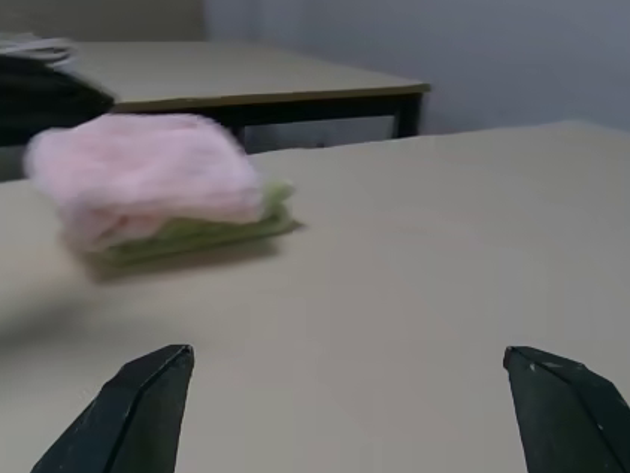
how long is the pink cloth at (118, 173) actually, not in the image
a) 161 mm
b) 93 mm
a) 161 mm
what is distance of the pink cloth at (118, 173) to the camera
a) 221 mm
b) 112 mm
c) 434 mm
c) 434 mm
